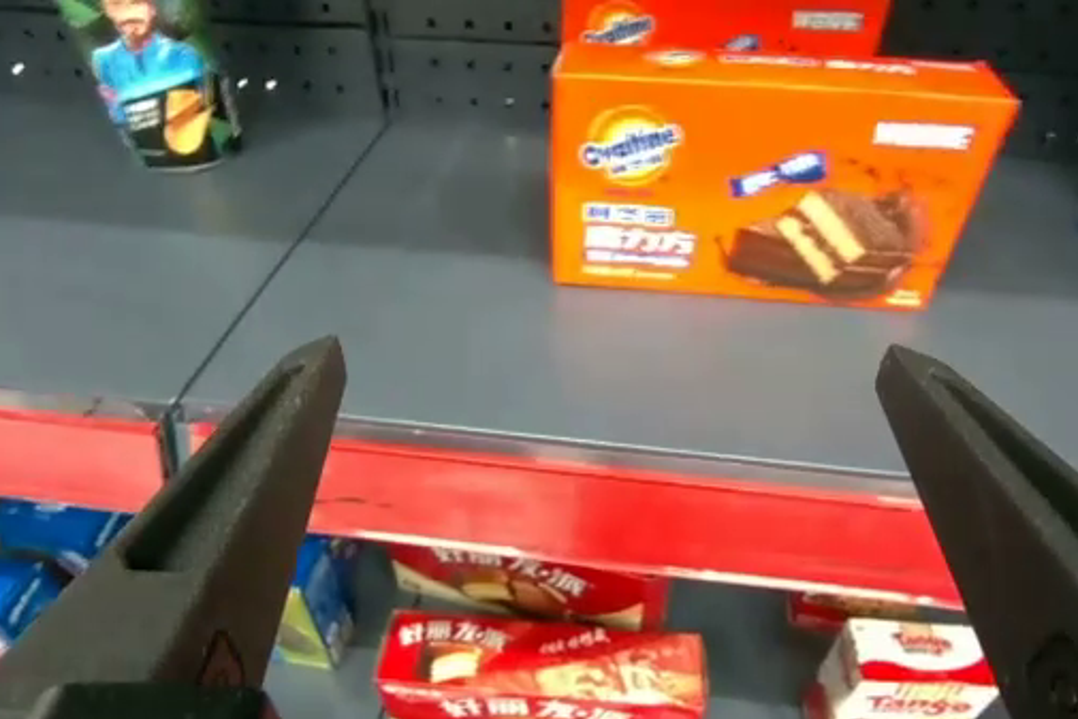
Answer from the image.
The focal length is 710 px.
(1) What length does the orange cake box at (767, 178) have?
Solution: 17.0 cm
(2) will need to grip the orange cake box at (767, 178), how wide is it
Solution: 10.3 cm
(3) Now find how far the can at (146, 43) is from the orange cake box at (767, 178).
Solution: 32.7 cm
